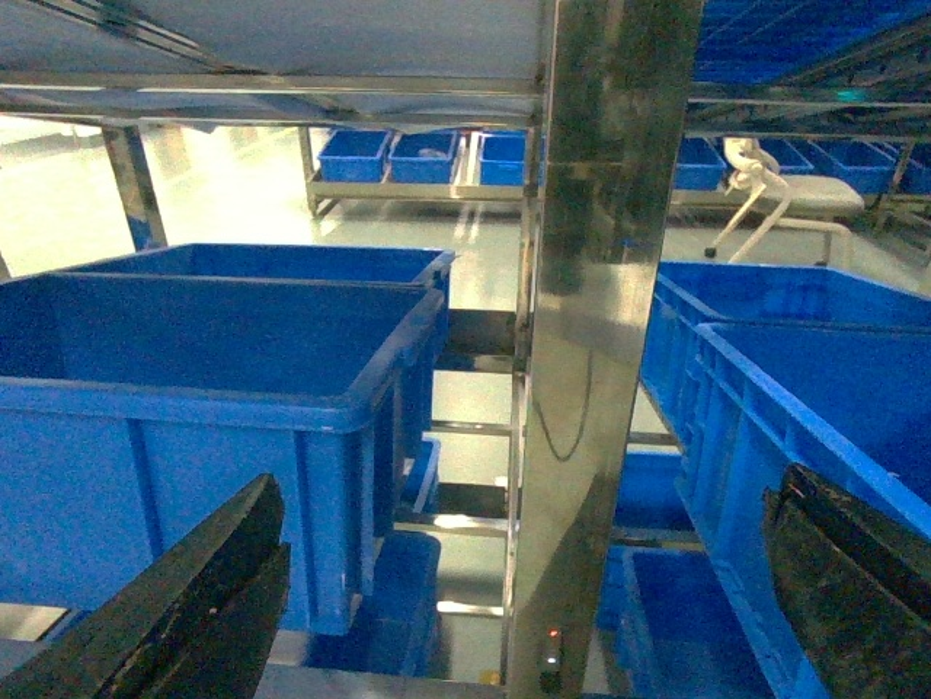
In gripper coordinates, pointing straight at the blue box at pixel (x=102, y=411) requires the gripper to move down.
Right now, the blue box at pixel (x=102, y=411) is 32.0 cm from the gripper tips.
